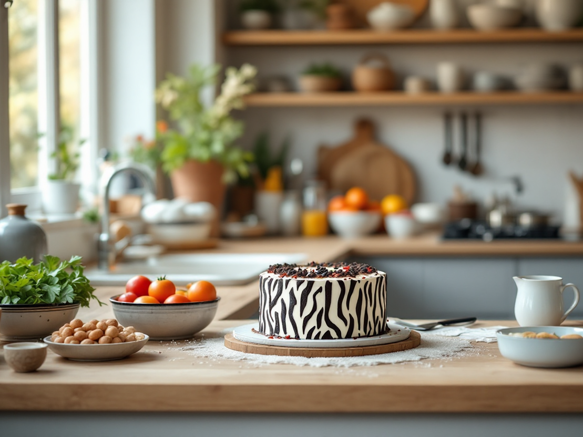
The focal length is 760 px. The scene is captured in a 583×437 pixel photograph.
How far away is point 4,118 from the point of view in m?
2.20

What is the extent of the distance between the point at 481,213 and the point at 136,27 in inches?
78.0

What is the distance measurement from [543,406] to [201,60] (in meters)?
2.93

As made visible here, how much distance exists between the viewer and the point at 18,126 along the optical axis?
2556mm

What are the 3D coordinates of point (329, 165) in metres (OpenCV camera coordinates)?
(0.20, -0.28, 4.09)

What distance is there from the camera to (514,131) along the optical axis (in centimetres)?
400

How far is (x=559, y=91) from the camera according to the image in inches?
148

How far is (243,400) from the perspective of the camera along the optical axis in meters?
1.08

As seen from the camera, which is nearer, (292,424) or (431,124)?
(292,424)

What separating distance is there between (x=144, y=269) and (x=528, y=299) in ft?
5.09

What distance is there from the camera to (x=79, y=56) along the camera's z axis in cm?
326

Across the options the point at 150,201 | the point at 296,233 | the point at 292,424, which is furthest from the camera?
the point at 296,233

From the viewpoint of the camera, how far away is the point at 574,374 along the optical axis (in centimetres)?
110

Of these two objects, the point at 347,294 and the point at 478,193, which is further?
the point at 478,193

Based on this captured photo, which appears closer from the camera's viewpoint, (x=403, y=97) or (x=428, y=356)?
(x=428, y=356)

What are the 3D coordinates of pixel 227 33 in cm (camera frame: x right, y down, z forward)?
(-33, -94, 386)

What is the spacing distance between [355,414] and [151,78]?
264cm

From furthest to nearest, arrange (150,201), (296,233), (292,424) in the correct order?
(296,233), (150,201), (292,424)

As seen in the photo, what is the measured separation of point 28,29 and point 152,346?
1.69 m

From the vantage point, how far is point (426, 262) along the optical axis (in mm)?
3184

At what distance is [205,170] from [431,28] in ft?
4.91

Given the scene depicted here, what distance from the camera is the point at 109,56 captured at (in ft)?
11.3

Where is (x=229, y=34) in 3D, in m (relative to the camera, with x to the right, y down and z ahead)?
(-0.31, -0.93, 3.83)
